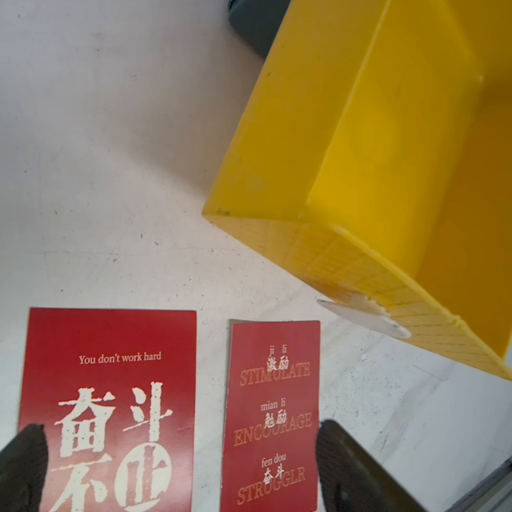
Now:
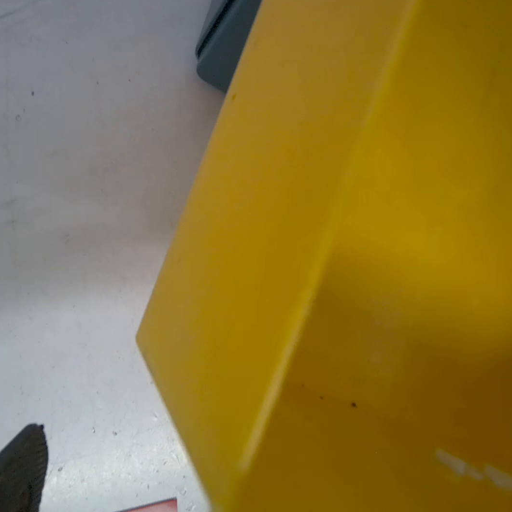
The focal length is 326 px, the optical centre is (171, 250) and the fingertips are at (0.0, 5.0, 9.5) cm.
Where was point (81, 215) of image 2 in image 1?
[145, 65]
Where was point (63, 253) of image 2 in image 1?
[130, 88]
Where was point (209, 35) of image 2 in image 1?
out of view
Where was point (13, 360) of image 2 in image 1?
[88, 159]
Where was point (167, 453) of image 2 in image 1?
[191, 273]
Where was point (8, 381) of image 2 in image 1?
[83, 175]
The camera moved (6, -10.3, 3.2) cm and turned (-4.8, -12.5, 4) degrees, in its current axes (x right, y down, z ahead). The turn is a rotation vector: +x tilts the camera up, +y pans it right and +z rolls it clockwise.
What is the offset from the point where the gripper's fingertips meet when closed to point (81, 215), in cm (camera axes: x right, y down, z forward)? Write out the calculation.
In image 1: (145, 65)
Lens distortion: small
Corrected for the turn = (145, 65) rotated by (4.8, 12.5, -4) degrees = (202, 26)
Parallax in y = 26 − 215 = -189 px
Pixels from centre = 26 − 250 = -224 px
Depth = (focal length × move down − pixels from centre × move ahead) ÷ parallax = (326 × (-10.3) − (-224) × 3.2) ÷ (-189) = (-3357.8 − (-716.8)) ÷ (-189) = -2641 ÷ (-189) = 14.0 cm
Right of the camera = (x − centre x) × depth ÷ focal length = (81 − 171) × 14.0 ÷ 326 = -3.9 cm
Down from the camera = (y − centre y) × depth ÷ focal length = (215 − 250) × 14.0 ÷ 326 = -1.5 cm
Offset = (right, down, depth) − fingertips = (-3.9, -1.5, 14.0) − (0.0, 5.0, 9.5) = (-3.9, -6.5, 4.5) cm
If I closed now, would that point be between the fingertips? no
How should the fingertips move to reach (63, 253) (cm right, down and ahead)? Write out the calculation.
In image 1: (130, 88)
Lens distortion: small
Corrected for the turn = (130, 88) rotated by (4.8, 12.5, -4) degrees = (189, 55)
Parallax in y = 55 − 253 = -198 px
Pixels from centre = 55 − 250 = -195 px
Depth = (focal length × move down − pixels from centre × move ahead) ÷ parallax = (326 × (-10.3) − (-195) × 3.2) ÷ (-198) = (-3357.8 − (-624)) ÷ (-198) = -2733.8 ÷ (-198) = 13.8 cm
Right of the camera = (x − centre x) × depth ÷ focal length = (63 − 171) × 13.8 ÷ 326 = -4.6 cm
Down from the camera = (y − centre y) × depth ÷ focal length = (253 − 250) × 13.8 ÷ 326 = 0.1 cm
Offset = (right, down, depth) − fingertips = (-4.6, 0.1, 13.8) − (0.0, 5.0, 9.5) = (-4.6, -4.9, 4.3) cm
If I closed now, would that point be between the fingertips? no
